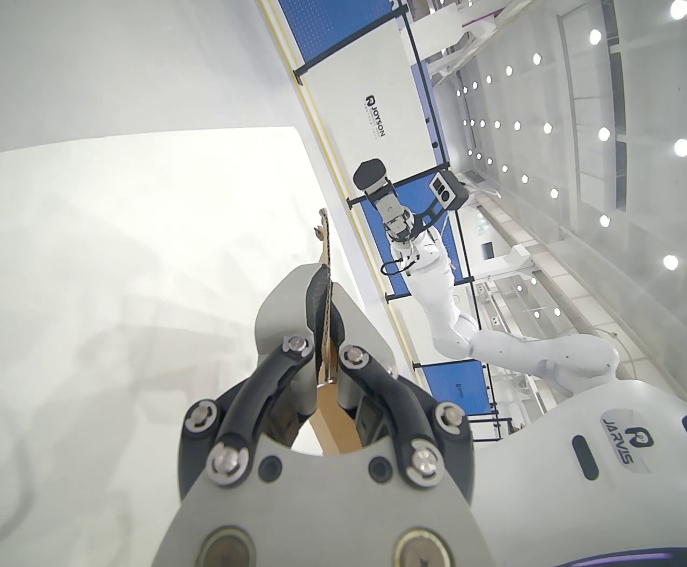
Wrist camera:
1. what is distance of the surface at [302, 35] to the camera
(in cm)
Around 237.8 cm
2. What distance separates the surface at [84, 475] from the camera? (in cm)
Around 15.4 cm
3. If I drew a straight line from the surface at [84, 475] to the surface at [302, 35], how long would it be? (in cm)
Around 342.2 cm
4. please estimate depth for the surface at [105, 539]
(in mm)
Around 150 mm
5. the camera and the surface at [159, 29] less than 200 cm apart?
Yes
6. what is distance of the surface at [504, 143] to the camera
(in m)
Around 5.606 m
